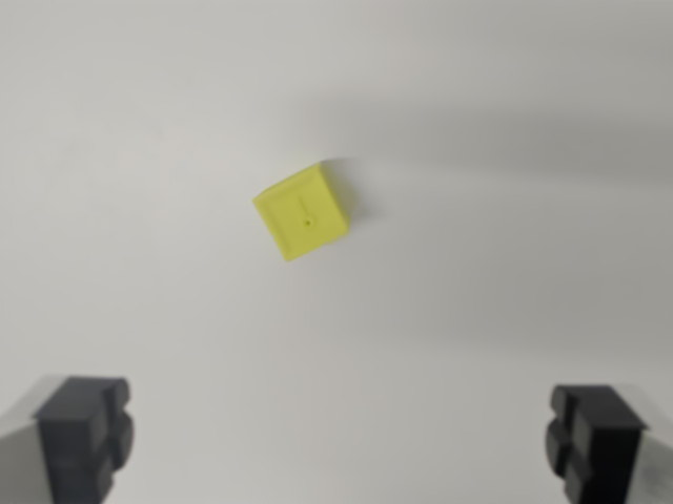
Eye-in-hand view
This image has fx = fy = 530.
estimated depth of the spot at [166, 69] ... 41.8 cm
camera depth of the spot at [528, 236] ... 44.5 cm
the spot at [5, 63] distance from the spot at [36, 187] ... 9.7 cm
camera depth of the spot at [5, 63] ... 41.7 cm
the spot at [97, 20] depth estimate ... 41.0 cm
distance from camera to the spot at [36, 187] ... 43.8 cm
